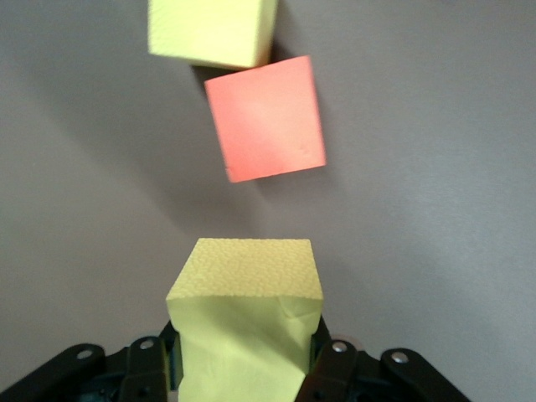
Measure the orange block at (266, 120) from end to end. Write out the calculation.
True size: about 6.1 cm
Endpoints: (256, 68), (278, 174)
Size in pixels = sqrt((278 - 256)^2 + (174 - 68)^2) = 108 px
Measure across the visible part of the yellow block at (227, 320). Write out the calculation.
True size: about 5.6 cm
Endpoints: (171, 320), (318, 320)
Size in pixels = 318 - 171 = 147 px
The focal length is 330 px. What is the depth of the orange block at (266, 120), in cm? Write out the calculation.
Depth = focal length * true size / size in pixels = 330 * 6.1 / 108 = 18.6 cm
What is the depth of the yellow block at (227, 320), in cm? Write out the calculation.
Depth = focal length * true size / size in pixels = 330 * 5.6 / 147 = 12.6 cm
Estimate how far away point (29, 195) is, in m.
0.289
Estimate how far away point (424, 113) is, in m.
0.230
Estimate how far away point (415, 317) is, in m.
0.284
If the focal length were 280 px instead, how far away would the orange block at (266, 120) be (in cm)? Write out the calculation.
Depth = focal length * true size / size in pixels = 280 * 6.1 / 108 = 15.8 cm
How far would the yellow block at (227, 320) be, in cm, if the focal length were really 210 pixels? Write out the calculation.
Depth = focal length * true size / size in pixels = 210 * 5.6 / 147 = 8.0 cm
